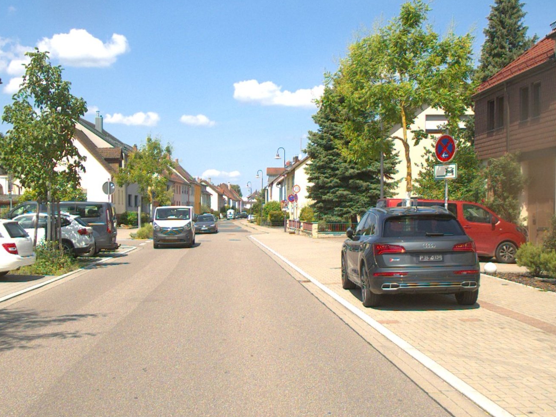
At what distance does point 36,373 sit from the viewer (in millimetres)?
6698

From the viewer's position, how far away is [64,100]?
19424 millimetres

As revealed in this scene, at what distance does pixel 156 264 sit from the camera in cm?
2137

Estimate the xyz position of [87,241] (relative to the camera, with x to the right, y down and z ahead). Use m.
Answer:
(-6.32, 1.06, 22.65)

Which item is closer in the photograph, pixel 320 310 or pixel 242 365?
pixel 242 365

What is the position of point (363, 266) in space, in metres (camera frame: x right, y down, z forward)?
(1.48, 0.96, 12.08)

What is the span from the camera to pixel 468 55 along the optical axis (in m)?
14.9

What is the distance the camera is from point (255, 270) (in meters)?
19.6

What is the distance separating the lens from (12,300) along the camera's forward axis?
12.7 meters

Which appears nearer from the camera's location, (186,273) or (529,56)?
(186,273)

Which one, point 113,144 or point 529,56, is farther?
point 113,144

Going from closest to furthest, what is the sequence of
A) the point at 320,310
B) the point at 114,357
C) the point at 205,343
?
the point at 114,357 → the point at 205,343 → the point at 320,310

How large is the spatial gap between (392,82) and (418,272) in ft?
17.7

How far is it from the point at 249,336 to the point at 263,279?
8.10m

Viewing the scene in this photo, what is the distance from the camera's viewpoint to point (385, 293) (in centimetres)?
1169

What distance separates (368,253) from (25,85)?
11782 millimetres

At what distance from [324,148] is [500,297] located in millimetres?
34593

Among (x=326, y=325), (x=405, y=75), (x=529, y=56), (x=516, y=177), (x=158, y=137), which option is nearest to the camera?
(x=326, y=325)

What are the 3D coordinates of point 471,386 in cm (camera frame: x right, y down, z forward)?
(173, 152, 628)

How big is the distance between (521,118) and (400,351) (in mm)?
19123

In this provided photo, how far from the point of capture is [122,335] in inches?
340

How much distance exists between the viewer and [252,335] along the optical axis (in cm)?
882

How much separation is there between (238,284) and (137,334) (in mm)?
6818
